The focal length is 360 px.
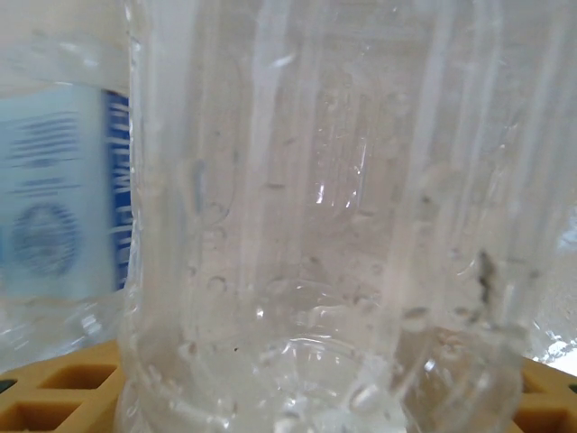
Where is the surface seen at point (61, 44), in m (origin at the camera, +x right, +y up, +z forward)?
(-0.122, 0.092, 0.191)

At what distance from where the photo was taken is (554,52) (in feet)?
0.430

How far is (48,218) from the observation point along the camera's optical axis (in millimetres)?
128

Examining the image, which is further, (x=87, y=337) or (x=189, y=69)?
(x=189, y=69)

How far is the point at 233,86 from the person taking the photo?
0.163m

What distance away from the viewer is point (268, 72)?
0.158 m

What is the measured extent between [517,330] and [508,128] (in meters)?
0.078

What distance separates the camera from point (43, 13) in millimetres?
193

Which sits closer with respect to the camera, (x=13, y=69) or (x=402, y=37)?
(x=402, y=37)

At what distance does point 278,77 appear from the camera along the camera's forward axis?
157 millimetres

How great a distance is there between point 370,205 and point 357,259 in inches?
0.93

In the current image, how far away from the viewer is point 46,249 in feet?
0.423

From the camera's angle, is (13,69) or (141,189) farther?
(13,69)

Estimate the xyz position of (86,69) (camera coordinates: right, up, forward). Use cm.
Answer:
(-10.7, 7.7, 18.8)

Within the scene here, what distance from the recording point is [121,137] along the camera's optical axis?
13.7 centimetres

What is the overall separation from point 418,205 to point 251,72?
0.094 metres

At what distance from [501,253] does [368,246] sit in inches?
2.01

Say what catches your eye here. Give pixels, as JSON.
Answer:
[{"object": "clear bottle", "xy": [315, 225]}]
